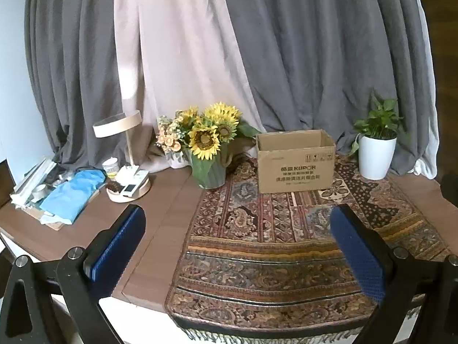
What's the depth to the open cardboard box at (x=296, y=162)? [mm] About 629 mm
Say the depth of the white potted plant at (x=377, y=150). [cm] About 61.6 cm
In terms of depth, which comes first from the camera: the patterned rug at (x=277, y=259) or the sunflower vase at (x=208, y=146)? The patterned rug
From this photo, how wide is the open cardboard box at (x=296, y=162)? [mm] About 231 mm
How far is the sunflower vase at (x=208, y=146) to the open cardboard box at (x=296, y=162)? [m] About 0.253 m
